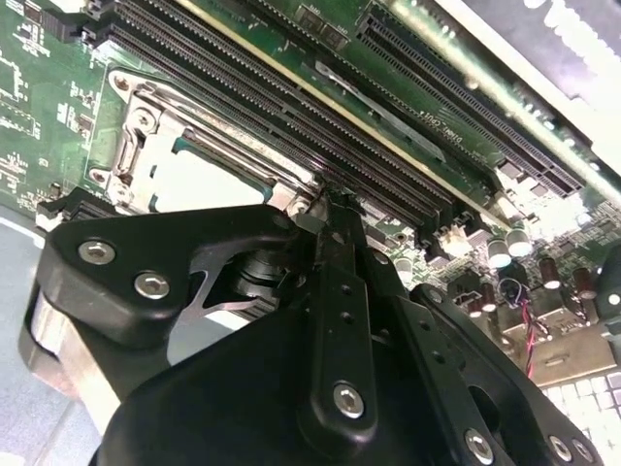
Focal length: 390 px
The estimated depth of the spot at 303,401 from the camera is 6.2 cm.
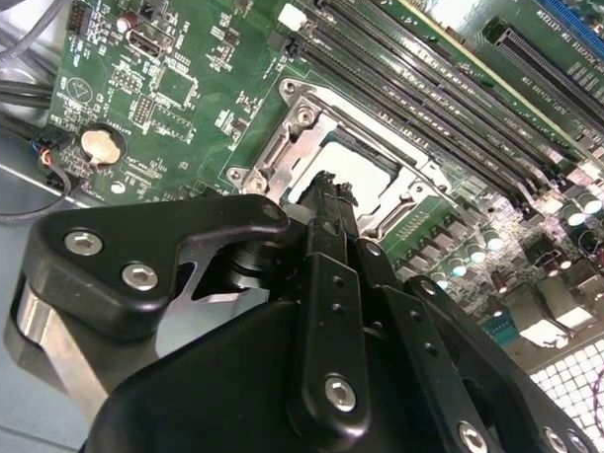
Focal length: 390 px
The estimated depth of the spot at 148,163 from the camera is 21.0 cm.
